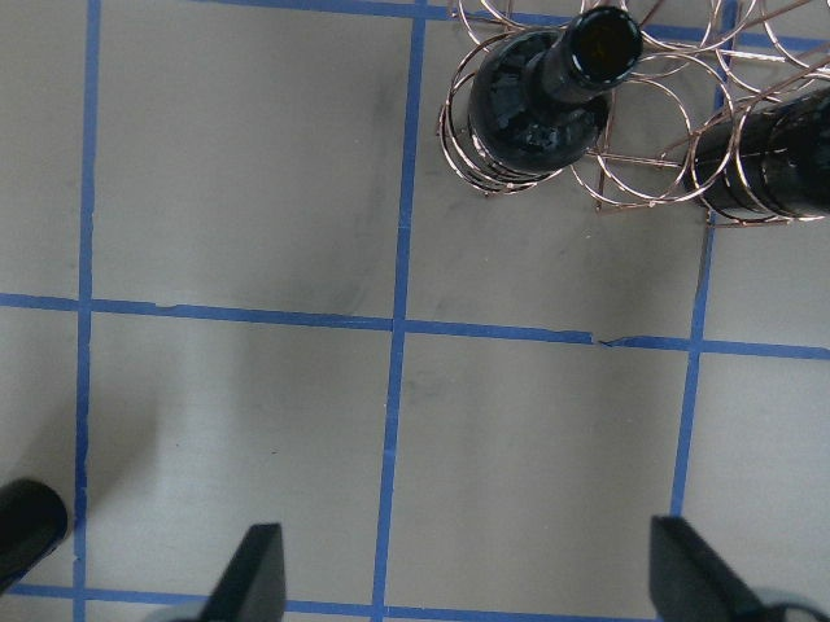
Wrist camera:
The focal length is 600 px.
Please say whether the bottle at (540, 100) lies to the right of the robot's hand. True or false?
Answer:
True
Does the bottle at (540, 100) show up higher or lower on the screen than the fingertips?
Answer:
Higher
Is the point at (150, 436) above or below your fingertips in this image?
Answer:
Above
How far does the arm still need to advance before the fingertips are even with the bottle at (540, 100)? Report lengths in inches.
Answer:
5 inches
